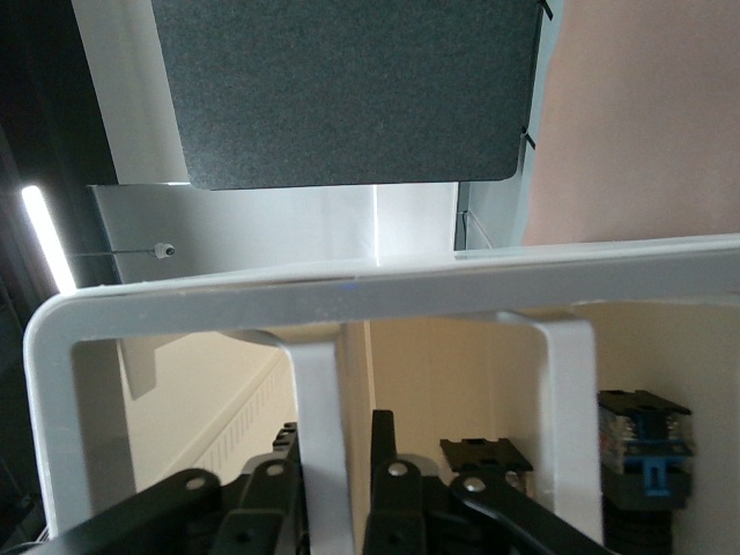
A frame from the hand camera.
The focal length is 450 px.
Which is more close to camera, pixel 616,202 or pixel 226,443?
pixel 226,443
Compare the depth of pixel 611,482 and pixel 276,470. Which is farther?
pixel 611,482
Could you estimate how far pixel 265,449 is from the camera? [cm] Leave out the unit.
25.5
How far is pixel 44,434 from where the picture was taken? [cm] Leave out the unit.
11.0
